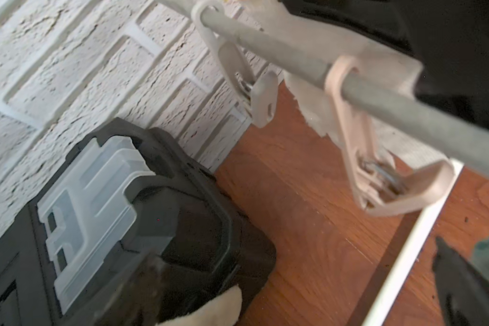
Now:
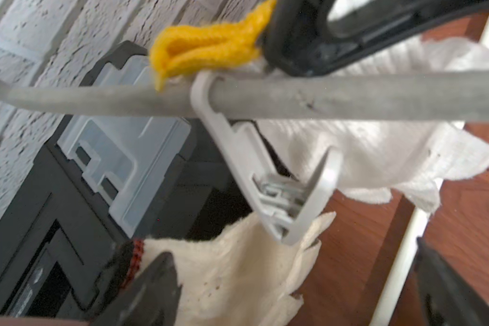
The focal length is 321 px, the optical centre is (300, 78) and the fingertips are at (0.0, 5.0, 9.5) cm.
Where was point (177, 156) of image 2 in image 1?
[118, 243]
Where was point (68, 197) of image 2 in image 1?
[29, 260]
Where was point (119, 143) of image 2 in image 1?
[79, 217]
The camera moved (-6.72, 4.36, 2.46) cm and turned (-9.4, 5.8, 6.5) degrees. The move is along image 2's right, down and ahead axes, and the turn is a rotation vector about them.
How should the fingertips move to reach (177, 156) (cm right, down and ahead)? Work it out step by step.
Same point in image 1: (118, 243)
Lens distortion: small
With the camera's turn undone = (118, 243) rotated by (9.4, -5.8, -6.5) degrees = (105, 209)
Shift in x = 105 - 177 = -72 px
Pixels from centre = 105 - 300 = -195 px
Depth = (focal length * move right - pixels from centre * move ahead) / shift = (321 * (-6.72) - (-195) * 2.46) / (-72) = (-2157.12 - (-479.7)) / (-72) = -1677.42 / (-72) = 23.3 cm
Right of the camera ≈ -8.9 cm
Down from the camera ≈ 5.3 cm
From the fingertips = (right, down, depth) - fingertips = (-8.9, 5.3, 23.3) - (0.0, 5.0, 9.5) = (-8.9, 0.3, 13.8) cm
Between the fingers? no
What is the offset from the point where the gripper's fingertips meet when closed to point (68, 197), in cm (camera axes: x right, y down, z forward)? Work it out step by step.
Same point in image 1: (29, 260)
Lens distortion: small, but non-square pixels can throw off triangulation
Depth ≈ 26.4 cm
Right of the camera ≈ -19.1 cm
Down from the camera ≈ 9.1 cm
From the fingertips = (right, down, depth) - fingertips = (-19.1, 9.1, 26.4) - (0.0, 5.0, 9.5) = (-19.1, 4.1, 16.9) cm
Between the fingers? no
